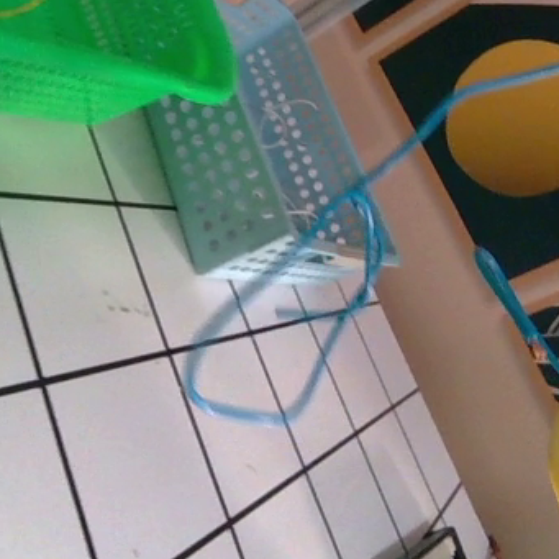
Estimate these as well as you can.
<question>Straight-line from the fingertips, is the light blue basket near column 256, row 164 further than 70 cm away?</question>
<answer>no</answer>
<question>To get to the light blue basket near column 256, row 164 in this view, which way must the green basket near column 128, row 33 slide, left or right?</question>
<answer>right</answer>
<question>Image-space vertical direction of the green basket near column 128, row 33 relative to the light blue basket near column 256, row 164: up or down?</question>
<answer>up</answer>
